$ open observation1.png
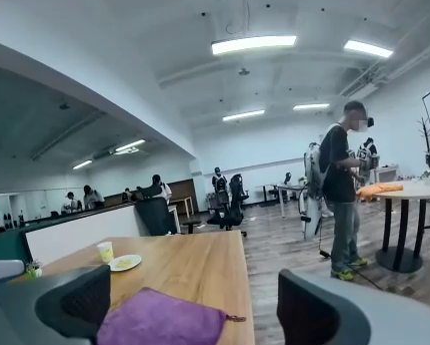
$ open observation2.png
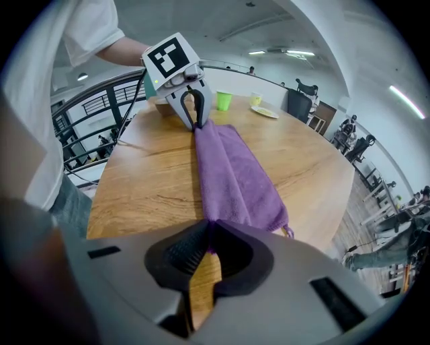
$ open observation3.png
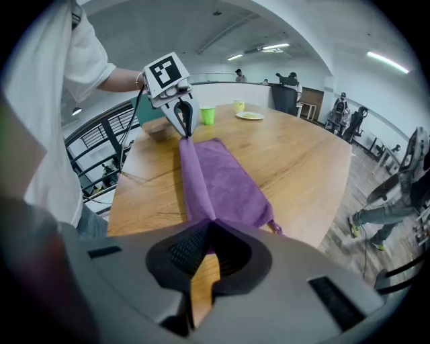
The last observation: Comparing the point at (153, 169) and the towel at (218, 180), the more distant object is the point at (153, 169).
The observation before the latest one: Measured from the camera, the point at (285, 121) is 43 centimeters away.
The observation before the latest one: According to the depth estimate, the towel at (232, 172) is 16 centimeters from the camera.
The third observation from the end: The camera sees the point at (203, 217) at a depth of 435 centimeters.
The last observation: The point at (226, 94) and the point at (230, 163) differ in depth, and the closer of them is the point at (230, 163).
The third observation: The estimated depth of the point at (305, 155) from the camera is 23 centimeters.
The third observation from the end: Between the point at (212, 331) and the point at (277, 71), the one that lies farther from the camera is the point at (277, 71).
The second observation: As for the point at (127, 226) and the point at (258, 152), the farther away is the point at (258, 152).
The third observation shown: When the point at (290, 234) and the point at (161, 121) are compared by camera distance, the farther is the point at (161, 121).
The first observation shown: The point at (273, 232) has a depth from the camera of 251 centimeters.
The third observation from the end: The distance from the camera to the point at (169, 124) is 317 centimeters.
